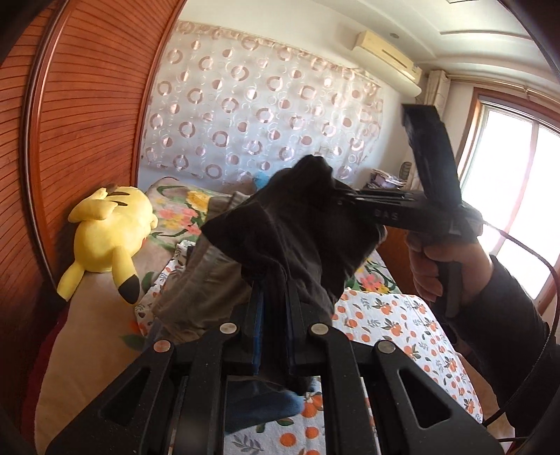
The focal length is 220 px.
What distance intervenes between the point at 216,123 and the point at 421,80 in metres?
2.270

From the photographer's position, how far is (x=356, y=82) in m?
1.621

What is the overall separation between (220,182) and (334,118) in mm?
1256

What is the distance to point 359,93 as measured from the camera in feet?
5.533

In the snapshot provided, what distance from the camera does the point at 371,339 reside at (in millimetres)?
356

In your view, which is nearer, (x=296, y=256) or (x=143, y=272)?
(x=296, y=256)

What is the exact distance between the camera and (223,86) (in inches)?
59.35

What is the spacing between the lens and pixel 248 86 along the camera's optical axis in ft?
5.076

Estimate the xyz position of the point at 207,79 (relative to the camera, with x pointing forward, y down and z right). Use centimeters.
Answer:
(144.3, -134.0, -59.1)

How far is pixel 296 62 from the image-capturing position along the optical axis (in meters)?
1.476

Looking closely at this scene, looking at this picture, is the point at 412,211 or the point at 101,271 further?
the point at 101,271

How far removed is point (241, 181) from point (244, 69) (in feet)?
3.526

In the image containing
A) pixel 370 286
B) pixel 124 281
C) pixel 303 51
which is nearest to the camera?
pixel 124 281

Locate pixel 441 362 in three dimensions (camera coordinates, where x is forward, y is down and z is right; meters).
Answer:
(0.325, 0.296, 0.384)

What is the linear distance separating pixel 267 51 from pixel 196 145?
1.087 meters

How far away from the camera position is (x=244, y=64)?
4.684ft

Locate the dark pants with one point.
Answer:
[298, 238]

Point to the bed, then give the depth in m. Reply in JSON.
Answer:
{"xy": [391, 315], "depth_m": 0.435}

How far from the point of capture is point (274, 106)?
168.7 centimetres
